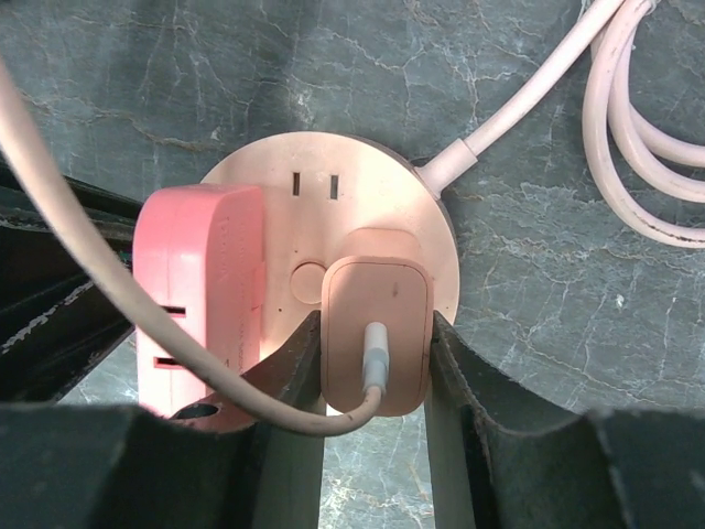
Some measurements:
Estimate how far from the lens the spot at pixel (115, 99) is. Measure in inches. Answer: 7 in
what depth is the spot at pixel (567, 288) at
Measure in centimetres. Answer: 18 cm
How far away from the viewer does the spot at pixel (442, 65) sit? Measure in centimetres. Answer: 17 cm
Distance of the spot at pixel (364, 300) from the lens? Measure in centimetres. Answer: 12 cm
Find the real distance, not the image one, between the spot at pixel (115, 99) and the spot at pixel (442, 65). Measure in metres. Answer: 0.13 m
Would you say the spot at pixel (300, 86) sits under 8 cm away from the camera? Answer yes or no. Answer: no
